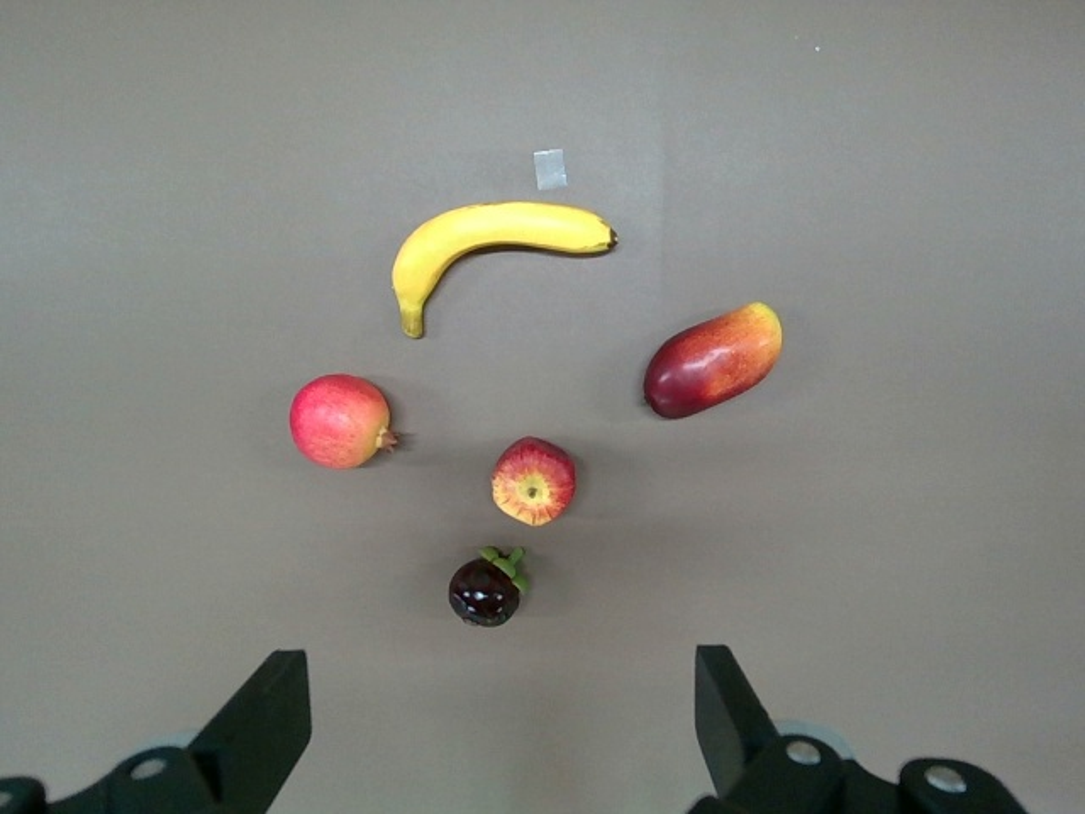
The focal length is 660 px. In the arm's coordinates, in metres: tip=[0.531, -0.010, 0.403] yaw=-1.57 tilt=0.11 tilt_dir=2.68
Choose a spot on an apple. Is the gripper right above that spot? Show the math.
Apple: at (533, 479)
Where the gripper would land: (558, 399)
Error right in the picture ≈ -0.019 m
Error up in the picture ≈ -0.054 m
Picture right, in the arm's axes = (cos(yaw), sin(yaw)) = (cos(-1.57), sin(-1.57)) = (0.001, -1.000)
Picture up, in the arm's axes = (-sin(yaw), cos(yaw)) = (1.000, 0.001)
Move = error right · picture right + error up · picture up = -0.019 · (0.001, -1.000) + (-0.054) · (1.000, 0.001) = (-0.054, 0.019) m
New position = tip + move = (0.531, -0.010) + (-0.054, 0.019) = (0.477, 0.009) m
Length of the move = √((-0.054)² + 0.019²) = 0.057 m
Lined up (within 0.02 m)? 0.057 ≥ 0.02, so no
